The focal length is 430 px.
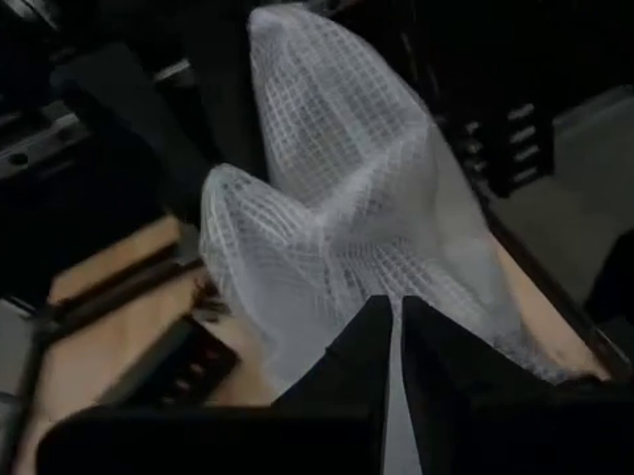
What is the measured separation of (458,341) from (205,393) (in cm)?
53.6

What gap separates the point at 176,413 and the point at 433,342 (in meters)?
0.052

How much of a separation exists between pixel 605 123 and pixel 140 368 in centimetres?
194.3

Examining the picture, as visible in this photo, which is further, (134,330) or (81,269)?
(81,269)

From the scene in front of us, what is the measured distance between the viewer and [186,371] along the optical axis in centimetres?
52.1

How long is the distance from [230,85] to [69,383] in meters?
0.708

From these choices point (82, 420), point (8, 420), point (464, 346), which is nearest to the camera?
point (82, 420)

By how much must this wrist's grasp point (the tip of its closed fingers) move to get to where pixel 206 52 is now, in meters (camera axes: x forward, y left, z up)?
(0.050, 0.058, 0.087)

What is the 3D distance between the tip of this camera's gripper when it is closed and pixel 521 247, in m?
0.453

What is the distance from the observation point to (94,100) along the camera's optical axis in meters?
0.158

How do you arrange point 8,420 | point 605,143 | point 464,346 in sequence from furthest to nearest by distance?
point 605,143 → point 8,420 → point 464,346

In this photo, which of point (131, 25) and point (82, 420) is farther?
point (131, 25)

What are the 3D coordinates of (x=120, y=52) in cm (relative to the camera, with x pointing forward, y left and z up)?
(16.0, 7.1, 6.7)

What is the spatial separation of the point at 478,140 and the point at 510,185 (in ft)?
0.436

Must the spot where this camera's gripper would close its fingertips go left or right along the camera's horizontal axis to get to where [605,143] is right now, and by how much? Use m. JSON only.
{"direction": "right", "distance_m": 1.134}

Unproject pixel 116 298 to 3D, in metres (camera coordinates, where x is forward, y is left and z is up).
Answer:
(0.761, 0.344, -0.106)

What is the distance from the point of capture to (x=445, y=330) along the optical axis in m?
0.079

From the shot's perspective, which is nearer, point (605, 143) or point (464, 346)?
point (464, 346)

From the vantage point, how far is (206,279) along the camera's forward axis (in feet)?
2.273

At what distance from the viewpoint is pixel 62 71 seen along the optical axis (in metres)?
0.158

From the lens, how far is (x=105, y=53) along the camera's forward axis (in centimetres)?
16.0

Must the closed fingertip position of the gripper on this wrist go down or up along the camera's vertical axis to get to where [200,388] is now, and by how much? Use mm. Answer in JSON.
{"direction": "down", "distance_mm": 169}

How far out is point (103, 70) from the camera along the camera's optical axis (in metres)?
0.158

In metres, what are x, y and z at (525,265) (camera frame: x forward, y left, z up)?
(0.481, -0.243, -0.033)

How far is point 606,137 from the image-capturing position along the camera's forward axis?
1635mm

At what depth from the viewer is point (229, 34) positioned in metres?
0.159

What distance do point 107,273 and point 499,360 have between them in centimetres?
86.5
